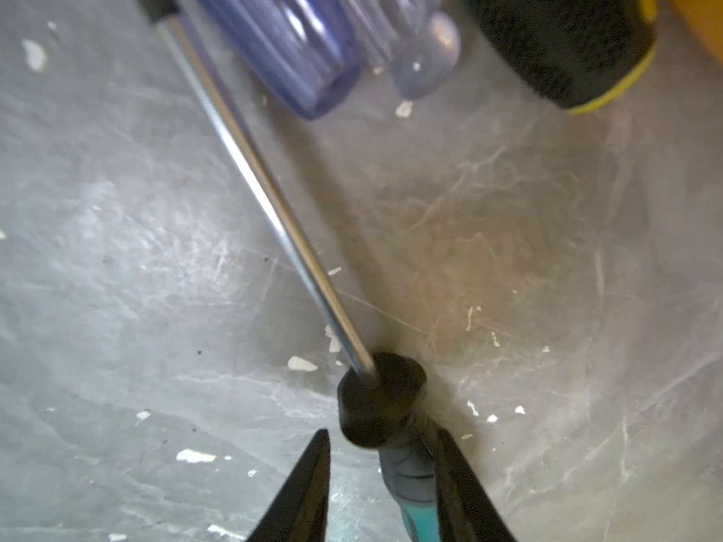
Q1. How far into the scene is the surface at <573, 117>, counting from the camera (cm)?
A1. 8.0

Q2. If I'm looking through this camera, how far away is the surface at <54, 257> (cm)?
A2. 7.8

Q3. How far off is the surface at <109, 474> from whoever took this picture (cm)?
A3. 11.2

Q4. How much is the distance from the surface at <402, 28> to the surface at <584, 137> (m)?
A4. 0.060

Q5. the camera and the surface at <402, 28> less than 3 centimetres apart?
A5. No.

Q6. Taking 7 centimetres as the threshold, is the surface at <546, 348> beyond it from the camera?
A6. Yes.

